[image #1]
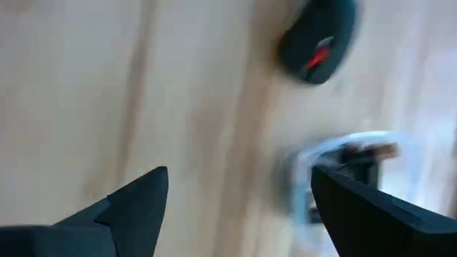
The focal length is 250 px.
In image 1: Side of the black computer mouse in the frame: right.
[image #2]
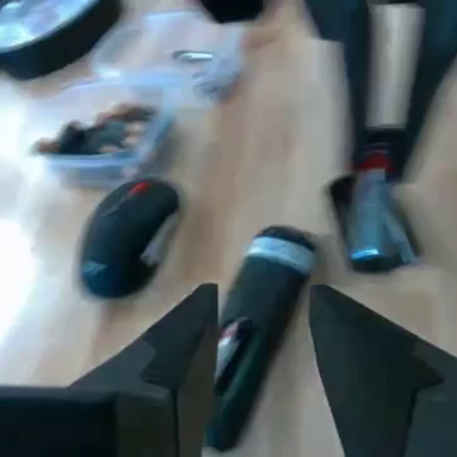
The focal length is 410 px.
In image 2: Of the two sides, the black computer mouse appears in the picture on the left.
